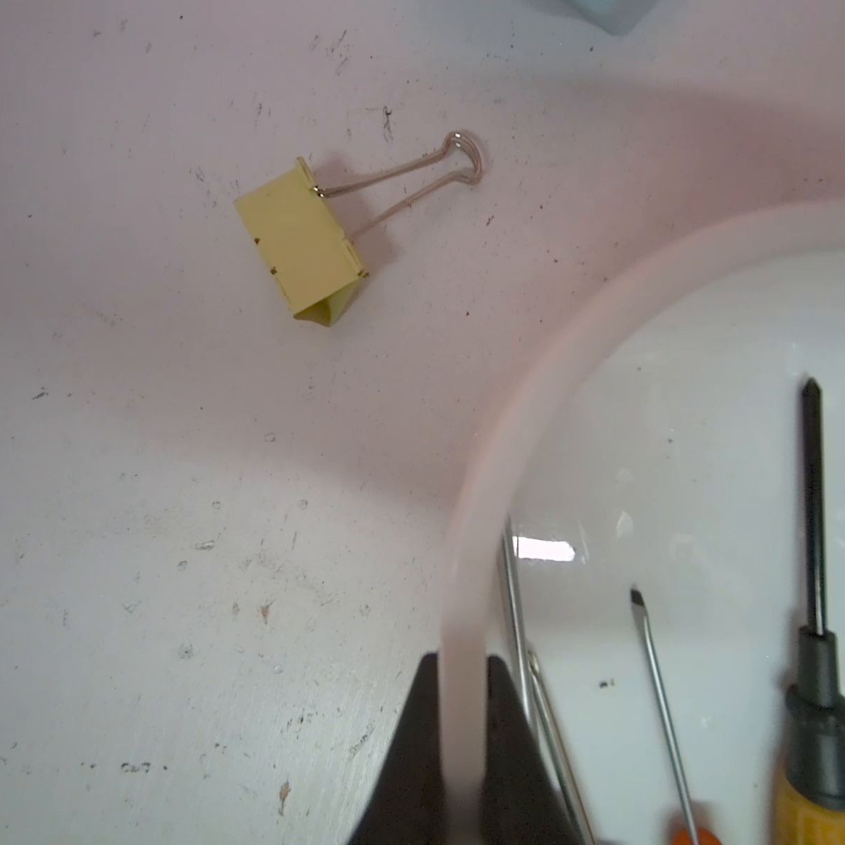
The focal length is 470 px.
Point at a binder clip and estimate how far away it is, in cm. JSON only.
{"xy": [311, 256], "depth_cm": 17.7}
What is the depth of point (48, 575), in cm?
19.4
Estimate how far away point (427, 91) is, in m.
0.207
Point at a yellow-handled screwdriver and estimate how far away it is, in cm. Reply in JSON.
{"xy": [818, 802], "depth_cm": 13.2}
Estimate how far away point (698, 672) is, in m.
0.141
